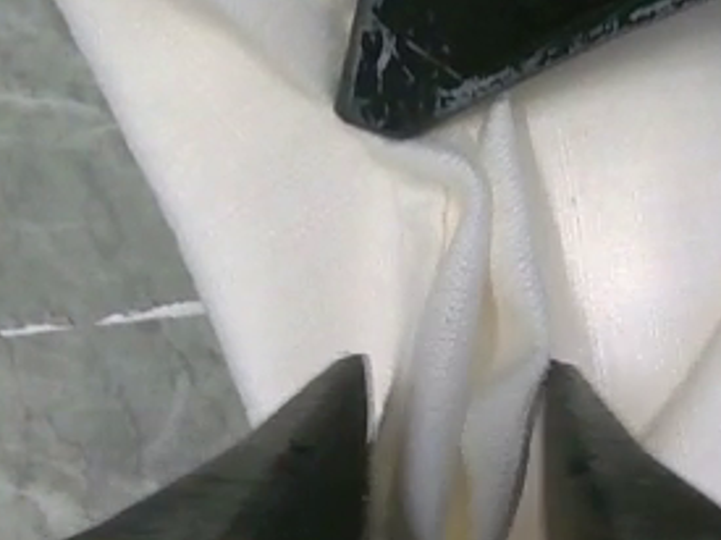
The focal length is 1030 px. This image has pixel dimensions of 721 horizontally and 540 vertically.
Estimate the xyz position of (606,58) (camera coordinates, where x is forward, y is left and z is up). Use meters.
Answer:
(0.169, -0.041, 0.035)

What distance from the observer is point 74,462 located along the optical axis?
0.198 m

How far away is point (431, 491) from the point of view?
0.178 meters

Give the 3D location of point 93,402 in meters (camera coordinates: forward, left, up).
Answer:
(0.196, 0.048, -0.024)

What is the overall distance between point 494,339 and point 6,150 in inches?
3.61

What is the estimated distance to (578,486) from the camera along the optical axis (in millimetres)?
95

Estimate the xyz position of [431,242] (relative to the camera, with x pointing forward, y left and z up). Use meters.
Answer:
(0.174, -0.012, 0.005)

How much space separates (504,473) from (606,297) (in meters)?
0.036

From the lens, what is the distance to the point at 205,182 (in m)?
0.180

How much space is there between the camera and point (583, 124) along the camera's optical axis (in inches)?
6.72

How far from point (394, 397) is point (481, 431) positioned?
16 millimetres

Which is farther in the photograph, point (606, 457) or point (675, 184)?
point (675, 184)

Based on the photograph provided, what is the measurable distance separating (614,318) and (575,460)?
77 millimetres

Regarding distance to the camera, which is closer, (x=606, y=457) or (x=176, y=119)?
(x=606, y=457)

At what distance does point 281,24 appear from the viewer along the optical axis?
17.1 cm

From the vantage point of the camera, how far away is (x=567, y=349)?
0.576 ft

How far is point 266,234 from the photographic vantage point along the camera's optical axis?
17.9 cm

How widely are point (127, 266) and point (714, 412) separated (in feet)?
0.349

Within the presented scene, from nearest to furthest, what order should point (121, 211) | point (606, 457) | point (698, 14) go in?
point (606, 457), point (698, 14), point (121, 211)

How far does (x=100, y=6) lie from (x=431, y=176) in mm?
63

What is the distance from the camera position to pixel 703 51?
0.168m

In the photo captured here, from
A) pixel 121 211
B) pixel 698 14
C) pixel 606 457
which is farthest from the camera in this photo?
pixel 121 211
